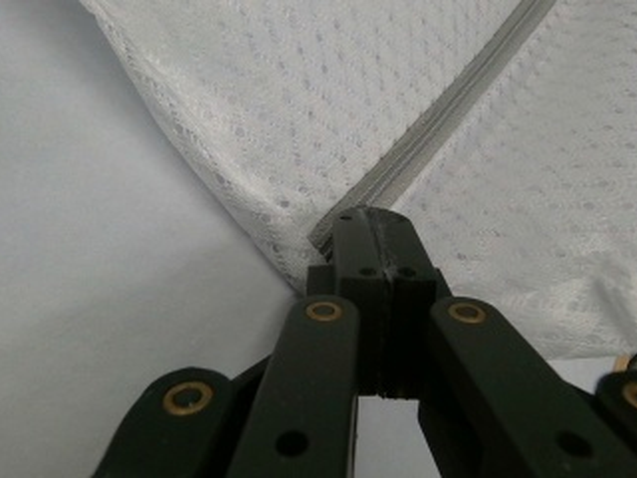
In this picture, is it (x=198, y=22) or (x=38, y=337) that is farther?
(x=198, y=22)

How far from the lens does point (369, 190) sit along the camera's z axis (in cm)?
11.6

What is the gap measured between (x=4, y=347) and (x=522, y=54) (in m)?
0.196

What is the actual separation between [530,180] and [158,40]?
0.130 meters

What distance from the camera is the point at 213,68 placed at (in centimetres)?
10.9

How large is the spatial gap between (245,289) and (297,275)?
1.4 cm

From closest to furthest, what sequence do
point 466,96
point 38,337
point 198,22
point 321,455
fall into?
point 321,455, point 38,337, point 198,22, point 466,96

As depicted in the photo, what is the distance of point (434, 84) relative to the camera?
14.4 centimetres

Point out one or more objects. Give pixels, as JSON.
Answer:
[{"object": "mesh", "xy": [321, 110]}]

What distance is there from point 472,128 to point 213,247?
10.1 cm

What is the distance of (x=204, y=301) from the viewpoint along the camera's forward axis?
0.097m

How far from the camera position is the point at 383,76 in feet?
0.412

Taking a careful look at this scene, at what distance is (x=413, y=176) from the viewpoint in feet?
0.414

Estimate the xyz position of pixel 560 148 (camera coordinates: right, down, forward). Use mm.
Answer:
(95, -36, 168)

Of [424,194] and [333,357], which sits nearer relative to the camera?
[333,357]

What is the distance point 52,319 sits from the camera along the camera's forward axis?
8.4 cm

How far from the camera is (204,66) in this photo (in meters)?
0.107

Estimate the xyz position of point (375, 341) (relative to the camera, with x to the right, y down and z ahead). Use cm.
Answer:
(1.0, 1.9, 7.9)
